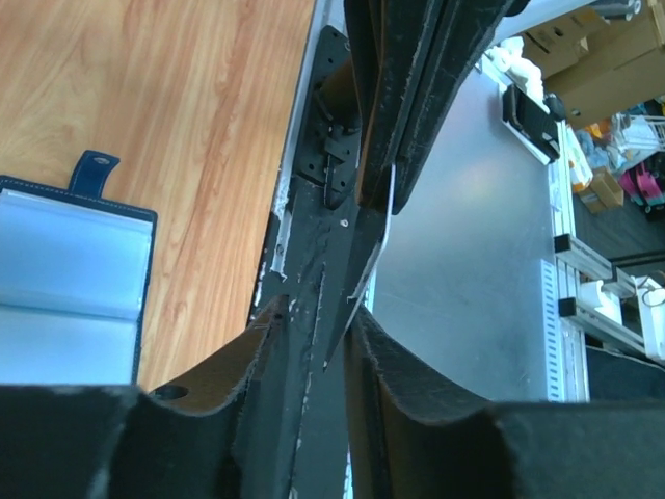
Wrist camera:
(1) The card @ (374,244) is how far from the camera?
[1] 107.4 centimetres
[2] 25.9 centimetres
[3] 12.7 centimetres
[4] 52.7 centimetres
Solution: 3
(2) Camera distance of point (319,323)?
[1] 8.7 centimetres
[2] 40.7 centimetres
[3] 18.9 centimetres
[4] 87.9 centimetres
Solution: 2
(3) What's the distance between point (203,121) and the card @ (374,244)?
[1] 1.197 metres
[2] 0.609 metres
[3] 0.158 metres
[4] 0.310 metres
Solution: 4
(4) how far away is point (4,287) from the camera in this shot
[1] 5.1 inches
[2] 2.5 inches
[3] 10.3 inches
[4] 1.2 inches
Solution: 3
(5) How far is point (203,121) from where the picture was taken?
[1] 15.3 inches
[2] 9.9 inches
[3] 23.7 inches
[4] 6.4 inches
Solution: 1
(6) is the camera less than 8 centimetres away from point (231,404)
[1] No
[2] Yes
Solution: 2
